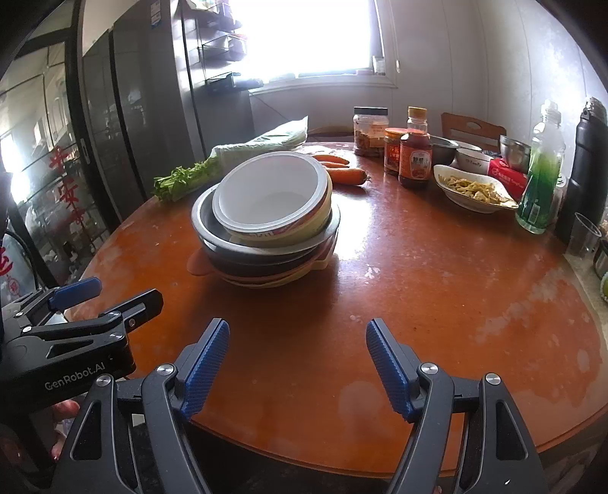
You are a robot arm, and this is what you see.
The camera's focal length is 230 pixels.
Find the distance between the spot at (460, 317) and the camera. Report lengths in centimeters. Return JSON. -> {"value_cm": 17.4}
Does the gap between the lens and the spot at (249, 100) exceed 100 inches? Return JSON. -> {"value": false}
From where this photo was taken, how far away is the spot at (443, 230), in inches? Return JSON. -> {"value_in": 11.0}
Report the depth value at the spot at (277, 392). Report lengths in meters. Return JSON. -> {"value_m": 0.148}
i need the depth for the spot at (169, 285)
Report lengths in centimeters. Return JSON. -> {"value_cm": 24.5}
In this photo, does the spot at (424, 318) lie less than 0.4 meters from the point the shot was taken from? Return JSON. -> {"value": true}
